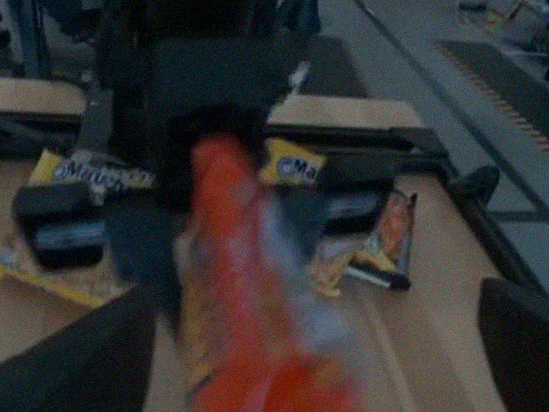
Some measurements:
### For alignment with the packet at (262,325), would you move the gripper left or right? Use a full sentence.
To center on the packet at (262,325), the arm must translate left.

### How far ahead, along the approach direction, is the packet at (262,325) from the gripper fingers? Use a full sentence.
The gripper's remaining advance to be level with the packet at (262,325) is 1.4cm.

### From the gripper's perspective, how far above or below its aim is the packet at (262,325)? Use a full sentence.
In the gripper's frame, the packet at (262,325) sits relative to its pointing line, up or down, at 1.0cm down.

